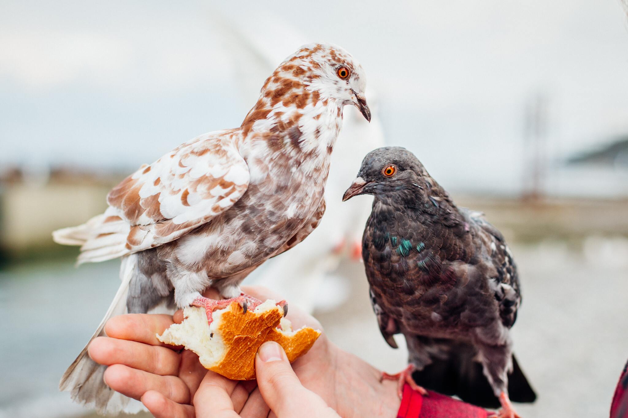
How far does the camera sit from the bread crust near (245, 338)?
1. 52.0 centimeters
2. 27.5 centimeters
2
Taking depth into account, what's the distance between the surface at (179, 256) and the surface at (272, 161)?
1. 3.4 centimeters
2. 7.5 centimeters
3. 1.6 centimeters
2
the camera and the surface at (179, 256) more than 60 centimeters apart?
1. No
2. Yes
1
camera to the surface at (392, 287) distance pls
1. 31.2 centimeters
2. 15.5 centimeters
1
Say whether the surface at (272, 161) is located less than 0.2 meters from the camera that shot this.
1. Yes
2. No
2
